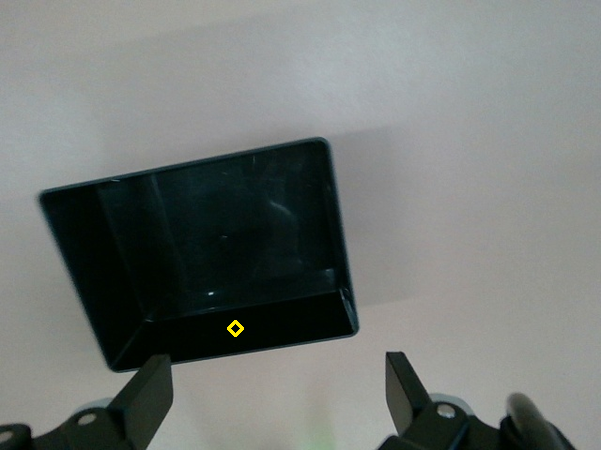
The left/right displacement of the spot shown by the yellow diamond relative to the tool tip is 77 millimetres left.
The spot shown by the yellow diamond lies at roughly 496 millimetres from the camera.
